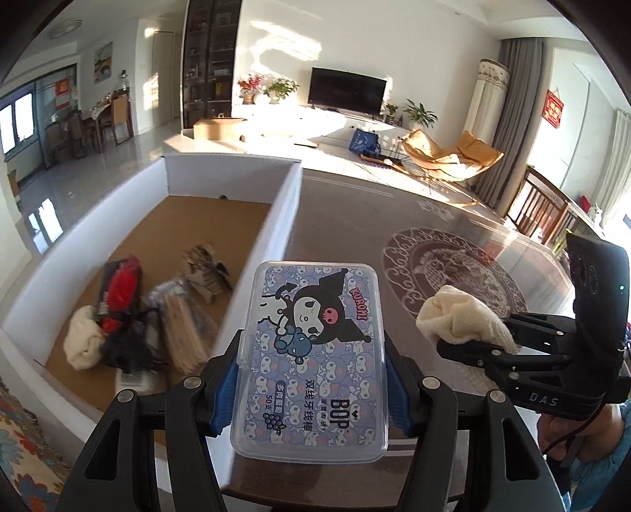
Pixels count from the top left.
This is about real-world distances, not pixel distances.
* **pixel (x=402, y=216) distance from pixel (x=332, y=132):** 2.5 meters
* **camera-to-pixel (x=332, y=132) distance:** 2.5 meters
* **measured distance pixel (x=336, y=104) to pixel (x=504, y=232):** 2.6 meters
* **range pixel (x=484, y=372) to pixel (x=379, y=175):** 2.3 meters
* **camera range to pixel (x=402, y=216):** 0.5 meters
